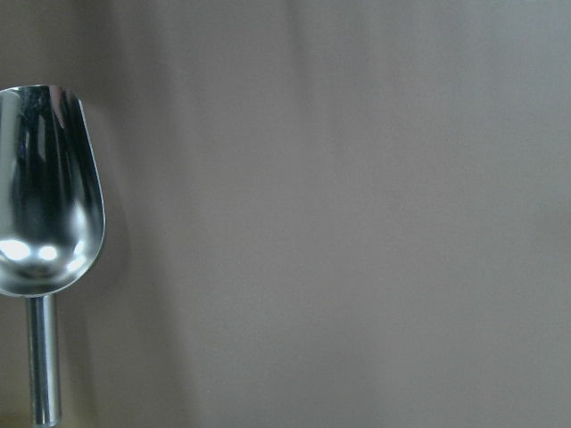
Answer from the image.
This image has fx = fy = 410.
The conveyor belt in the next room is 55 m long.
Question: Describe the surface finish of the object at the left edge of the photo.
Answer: It has a smooth, shiny finish with bright reflections.

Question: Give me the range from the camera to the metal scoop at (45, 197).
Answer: Approx. 27.6 centimeters

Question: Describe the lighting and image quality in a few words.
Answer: Dim, slightly grainy and soft

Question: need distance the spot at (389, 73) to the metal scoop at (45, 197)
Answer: Approx. 26.3 centimeters

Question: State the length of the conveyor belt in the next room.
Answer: The conveyor belt in the next room is 55 m long.

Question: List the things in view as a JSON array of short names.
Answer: ["metal scoop", "plain grey-brown surface"]

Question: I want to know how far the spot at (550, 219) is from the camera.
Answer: Approx. 35.3 centimeters

